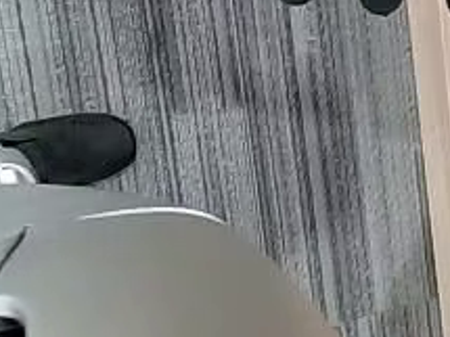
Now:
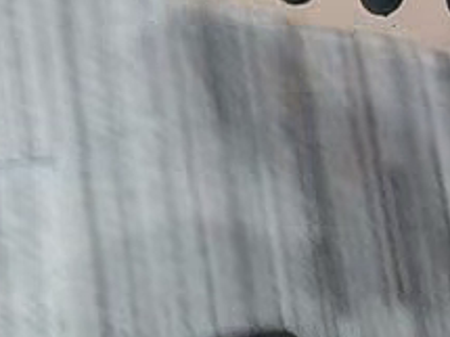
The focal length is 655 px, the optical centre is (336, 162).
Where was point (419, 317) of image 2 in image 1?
[253, 116]
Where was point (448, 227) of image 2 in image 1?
[287, 32]
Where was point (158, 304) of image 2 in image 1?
out of view
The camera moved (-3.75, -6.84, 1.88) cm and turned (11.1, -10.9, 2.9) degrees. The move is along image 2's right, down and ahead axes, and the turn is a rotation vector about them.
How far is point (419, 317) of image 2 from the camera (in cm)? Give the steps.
In image 1: (253, 116)
Lens distortion: small
With the camera's turn undone = (253, 116) rotated by (-11.1, 10.9, -2.9) degrees = (379, 245)
Disparity in y = 245 - 317 = -72 px
Pixels from centre = 245 - 162 = 83 px
Depth = (focal length * move down - pixels from centre * move ahead) / disparity = (655 * (-6.84) - 83 * 1.88) / (-72) = (-4480.2 - 156.04) / (-72) = -4636.24 / (-72) = 64.4 cm
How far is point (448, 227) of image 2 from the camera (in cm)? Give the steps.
In image 1: (287, 32)
Lens distortion: small
With the camera's turn undone = (287, 32) rotated by (-11.1, 10.9, -2.9) degrees = (409, 160)
Disparity in y = 160 - 227 = -67 px
Pixels from centre = 160 - 162 = -2 px
Depth = (focal length * move down - pixels from centre * move ahead) / disparity = (655 * (-6.84) - (-2) * 1.88) / (-67) = (-4480.2 - (-3.76)) / (-67) = -4476.44 / (-67) = 66.8 cm
